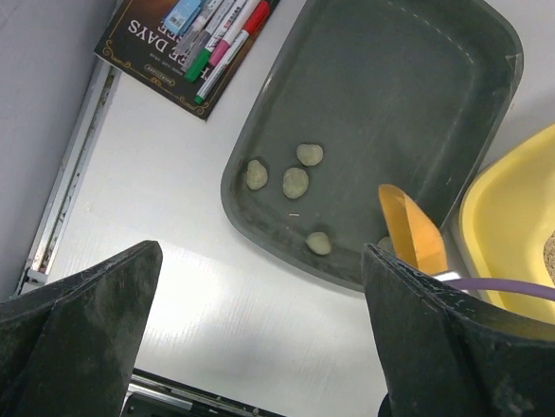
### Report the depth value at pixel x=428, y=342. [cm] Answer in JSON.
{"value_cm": 10.2}

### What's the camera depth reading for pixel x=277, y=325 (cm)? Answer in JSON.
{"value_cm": 49.0}

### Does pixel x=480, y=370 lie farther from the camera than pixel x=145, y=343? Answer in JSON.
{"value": false}

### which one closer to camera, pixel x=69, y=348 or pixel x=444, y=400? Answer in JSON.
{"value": "pixel x=69, y=348"}

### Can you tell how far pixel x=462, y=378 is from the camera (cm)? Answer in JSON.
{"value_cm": 8.7}

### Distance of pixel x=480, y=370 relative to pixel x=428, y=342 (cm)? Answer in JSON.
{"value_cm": 2.1}

